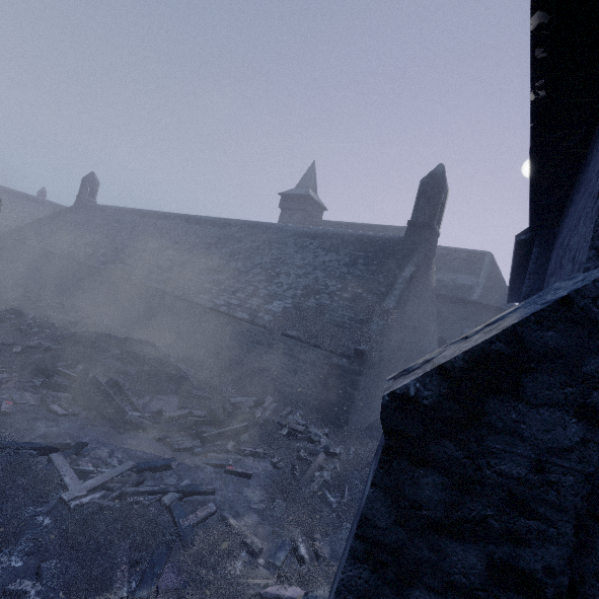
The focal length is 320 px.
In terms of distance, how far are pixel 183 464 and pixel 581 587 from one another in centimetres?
755

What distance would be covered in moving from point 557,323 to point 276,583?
5299mm

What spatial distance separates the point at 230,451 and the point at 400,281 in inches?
389

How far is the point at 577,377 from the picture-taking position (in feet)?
5.99

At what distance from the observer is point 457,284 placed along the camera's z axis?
24991 mm

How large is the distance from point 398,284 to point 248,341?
7.15 meters

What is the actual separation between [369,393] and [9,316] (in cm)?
1556

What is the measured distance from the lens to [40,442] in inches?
268

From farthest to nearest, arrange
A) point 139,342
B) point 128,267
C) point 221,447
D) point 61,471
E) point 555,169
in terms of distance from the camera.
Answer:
point 128,267, point 139,342, point 221,447, point 61,471, point 555,169

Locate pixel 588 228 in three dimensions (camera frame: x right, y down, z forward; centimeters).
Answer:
(221, -55, 249)

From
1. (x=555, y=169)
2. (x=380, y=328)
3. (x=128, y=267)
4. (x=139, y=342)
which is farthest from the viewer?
(x=128, y=267)

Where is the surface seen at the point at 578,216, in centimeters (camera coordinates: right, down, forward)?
(296, -89, 346)

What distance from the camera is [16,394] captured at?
341 inches

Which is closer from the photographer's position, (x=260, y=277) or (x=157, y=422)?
(x=157, y=422)

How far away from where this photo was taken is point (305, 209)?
35.6 meters

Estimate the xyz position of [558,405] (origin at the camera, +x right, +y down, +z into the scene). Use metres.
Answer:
(1.45, 0.59, 1.84)

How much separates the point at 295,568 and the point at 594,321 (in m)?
6.04

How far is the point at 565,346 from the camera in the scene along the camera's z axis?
72.7 inches

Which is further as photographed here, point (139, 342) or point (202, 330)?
point (202, 330)

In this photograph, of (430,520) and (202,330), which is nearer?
(430,520)

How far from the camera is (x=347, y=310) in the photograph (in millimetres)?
13878

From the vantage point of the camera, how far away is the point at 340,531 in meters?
6.81

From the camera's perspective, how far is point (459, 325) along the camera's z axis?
2402cm
